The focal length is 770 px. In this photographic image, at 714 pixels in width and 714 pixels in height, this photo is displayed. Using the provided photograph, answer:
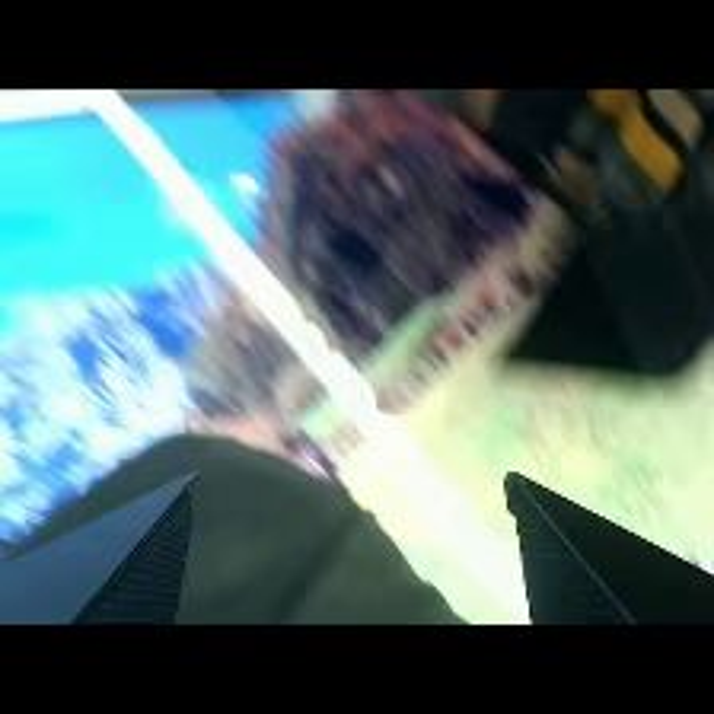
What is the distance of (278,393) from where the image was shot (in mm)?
546

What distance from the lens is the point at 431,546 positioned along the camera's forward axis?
1.510 ft

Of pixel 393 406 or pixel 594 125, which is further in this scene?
pixel 594 125

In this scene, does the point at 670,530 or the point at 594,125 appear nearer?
the point at 670,530

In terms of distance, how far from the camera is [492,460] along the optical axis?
53.0 centimetres

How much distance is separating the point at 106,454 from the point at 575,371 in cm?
37.0

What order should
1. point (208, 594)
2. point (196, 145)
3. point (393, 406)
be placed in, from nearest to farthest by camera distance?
point (208, 594)
point (393, 406)
point (196, 145)

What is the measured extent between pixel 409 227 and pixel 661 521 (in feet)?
1.175

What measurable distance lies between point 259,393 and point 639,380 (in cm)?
31.7

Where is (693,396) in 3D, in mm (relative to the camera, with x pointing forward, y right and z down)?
(630, 296, 22)

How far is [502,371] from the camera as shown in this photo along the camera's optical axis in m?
0.604

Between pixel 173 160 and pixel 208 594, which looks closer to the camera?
pixel 208 594

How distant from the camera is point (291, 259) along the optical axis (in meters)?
0.668

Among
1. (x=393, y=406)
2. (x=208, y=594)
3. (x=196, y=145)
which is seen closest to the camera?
(x=208, y=594)

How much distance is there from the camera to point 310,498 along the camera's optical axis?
45.0 cm

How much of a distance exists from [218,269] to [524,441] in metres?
0.284

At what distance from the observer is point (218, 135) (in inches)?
30.86

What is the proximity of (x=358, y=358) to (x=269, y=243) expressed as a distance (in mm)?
156

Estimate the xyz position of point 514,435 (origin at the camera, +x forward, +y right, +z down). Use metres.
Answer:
(0.553, 0.131, 0.047)

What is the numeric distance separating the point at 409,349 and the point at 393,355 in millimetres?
19

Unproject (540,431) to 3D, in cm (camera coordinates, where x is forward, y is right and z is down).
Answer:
(56.1, 15.1, 4.5)

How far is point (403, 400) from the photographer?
55.6 cm

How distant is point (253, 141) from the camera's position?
79.2cm
